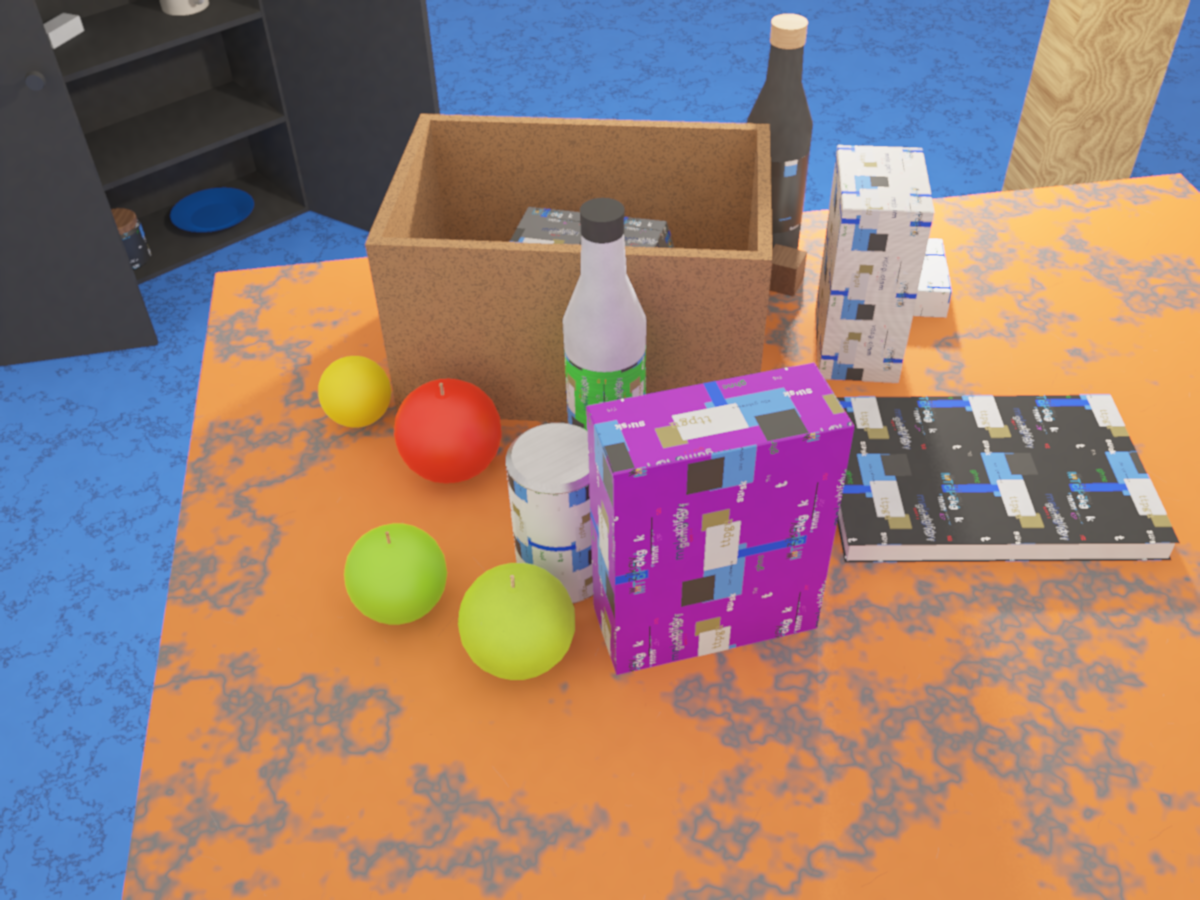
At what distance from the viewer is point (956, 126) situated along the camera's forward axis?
2.557 meters

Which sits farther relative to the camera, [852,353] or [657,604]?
[852,353]

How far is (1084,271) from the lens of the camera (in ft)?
3.604

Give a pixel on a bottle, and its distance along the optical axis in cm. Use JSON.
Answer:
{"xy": [786, 127], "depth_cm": 101.2}

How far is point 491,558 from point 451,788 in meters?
0.189

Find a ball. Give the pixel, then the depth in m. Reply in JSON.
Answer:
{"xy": [354, 391], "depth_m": 0.919}

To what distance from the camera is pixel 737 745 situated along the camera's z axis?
2.414 ft

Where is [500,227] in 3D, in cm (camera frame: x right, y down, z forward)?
(-9.2, -20.5, 105.7)

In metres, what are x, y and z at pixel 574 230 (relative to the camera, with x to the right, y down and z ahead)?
(-0.021, -0.182, 0.950)

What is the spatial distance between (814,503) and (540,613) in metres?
0.186

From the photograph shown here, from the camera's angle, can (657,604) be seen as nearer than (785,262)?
Yes

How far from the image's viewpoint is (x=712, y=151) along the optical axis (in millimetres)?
983

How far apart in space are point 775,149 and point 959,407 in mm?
285

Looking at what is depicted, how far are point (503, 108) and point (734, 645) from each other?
2.110 metres

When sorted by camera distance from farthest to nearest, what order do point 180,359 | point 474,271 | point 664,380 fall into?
point 180,359 → point 664,380 → point 474,271

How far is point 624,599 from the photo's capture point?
2.366 feet

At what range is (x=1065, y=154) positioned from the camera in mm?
2087

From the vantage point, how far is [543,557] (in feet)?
2.567

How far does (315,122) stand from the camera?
7.140ft
